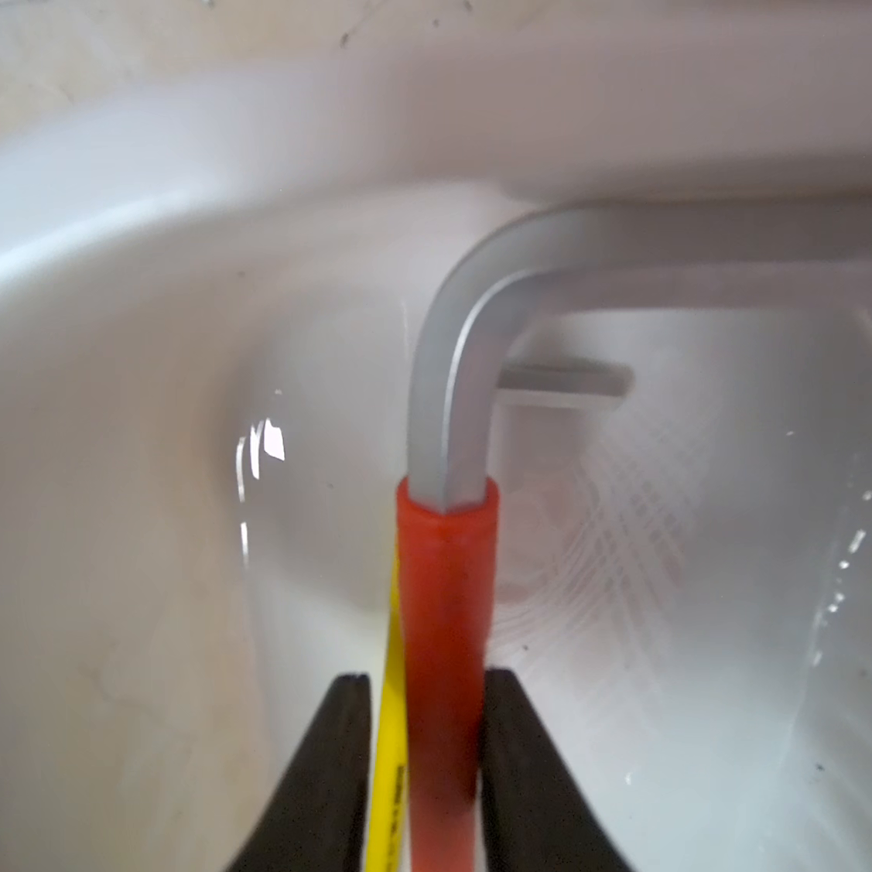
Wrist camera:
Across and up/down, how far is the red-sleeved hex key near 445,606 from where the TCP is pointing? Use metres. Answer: 0.004 metres right / 0.033 metres up
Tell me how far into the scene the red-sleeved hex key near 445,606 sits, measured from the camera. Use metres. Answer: ~0.074 metres
